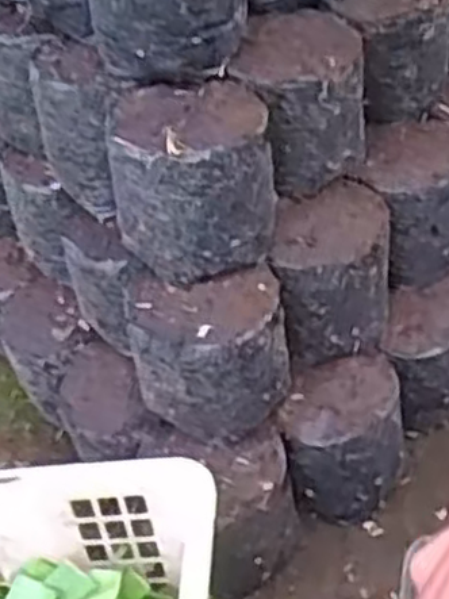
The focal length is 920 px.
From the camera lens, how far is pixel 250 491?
1.880ft

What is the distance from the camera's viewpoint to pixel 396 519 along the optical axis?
0.65m

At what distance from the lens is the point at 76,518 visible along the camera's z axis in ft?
1.74

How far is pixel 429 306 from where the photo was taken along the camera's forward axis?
659 mm

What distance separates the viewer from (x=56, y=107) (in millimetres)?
583

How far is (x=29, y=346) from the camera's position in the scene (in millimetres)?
689

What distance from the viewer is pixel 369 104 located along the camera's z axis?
0.66 metres

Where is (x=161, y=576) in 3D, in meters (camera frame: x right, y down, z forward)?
(-0.037, 0.165, 0.562)

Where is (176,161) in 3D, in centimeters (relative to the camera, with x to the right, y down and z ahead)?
(-2.7, -7.8, 51.2)

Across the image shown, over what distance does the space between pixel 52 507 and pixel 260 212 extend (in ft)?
0.69

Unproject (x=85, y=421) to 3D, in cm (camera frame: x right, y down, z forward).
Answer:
(-9.3, 8.2, 63.5)

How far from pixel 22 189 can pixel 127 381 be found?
16.3 centimetres

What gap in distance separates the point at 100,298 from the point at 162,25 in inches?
7.44

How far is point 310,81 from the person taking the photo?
0.55m

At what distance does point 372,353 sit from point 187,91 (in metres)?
0.22

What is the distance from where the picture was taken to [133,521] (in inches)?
21.06
